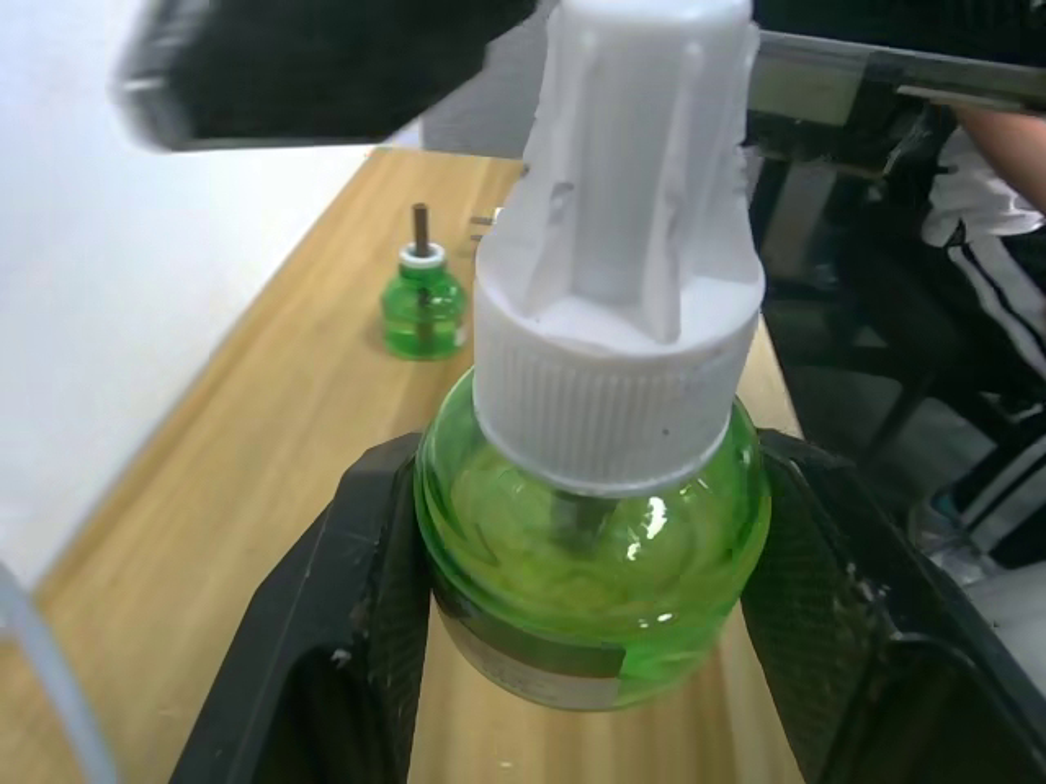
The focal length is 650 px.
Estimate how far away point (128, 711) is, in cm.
19.2
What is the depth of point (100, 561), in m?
0.23
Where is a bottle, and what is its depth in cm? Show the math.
Position in the image: (422, 301)
Endpoints: (391, 281), (458, 281)
Apparent span = 458 − 391 = 67 px
Real span ≈ 3.4 cm
Depth = focal length × real span ÷ apparent span = 650 × 3.4 ÷ 67 = 33.0 cm
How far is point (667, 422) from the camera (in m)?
0.06
